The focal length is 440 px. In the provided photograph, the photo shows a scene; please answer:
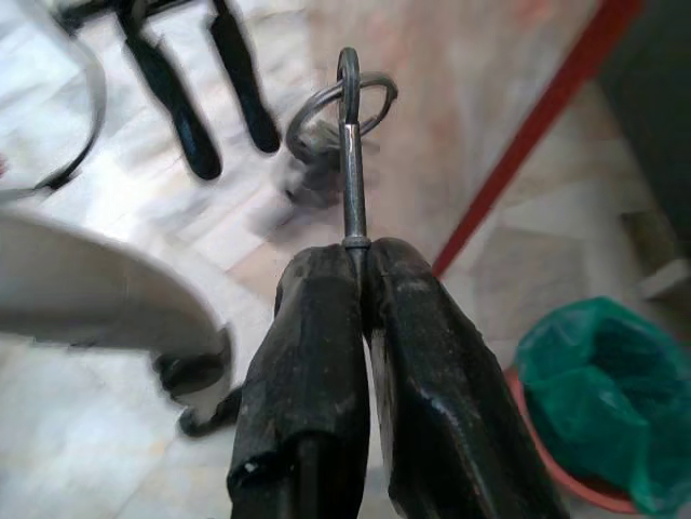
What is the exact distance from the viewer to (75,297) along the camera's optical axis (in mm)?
337

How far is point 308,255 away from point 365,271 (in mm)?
12

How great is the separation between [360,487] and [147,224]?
1087 millimetres

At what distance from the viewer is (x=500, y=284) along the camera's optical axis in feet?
3.149

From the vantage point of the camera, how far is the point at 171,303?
0.399 metres

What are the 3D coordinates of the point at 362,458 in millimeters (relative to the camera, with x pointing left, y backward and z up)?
(-2, -60, -29)

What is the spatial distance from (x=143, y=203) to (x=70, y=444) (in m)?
0.539

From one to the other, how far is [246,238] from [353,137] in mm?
940

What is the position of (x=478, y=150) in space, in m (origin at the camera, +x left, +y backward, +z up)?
(-0.072, -0.238, 0.055)

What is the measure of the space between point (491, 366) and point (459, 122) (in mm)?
215

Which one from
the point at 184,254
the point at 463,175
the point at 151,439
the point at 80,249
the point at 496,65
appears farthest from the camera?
the point at 184,254

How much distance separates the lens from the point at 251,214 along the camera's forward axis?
105.0cm

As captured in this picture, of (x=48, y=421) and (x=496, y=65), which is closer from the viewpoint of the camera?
(x=496, y=65)

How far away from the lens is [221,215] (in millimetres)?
1047

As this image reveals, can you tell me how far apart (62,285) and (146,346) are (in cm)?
11.0

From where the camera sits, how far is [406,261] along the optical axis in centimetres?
8.1

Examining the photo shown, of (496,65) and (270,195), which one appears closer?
(496,65)

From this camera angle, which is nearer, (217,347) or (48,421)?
(217,347)

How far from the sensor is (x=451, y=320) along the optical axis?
65 millimetres

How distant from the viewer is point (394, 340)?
0.064 metres

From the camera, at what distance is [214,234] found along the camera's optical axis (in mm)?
1024

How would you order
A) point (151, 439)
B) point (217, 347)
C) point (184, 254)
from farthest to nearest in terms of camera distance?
point (184, 254), point (151, 439), point (217, 347)

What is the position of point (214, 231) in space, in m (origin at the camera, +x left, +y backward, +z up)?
(0.313, -1.027, 0.045)
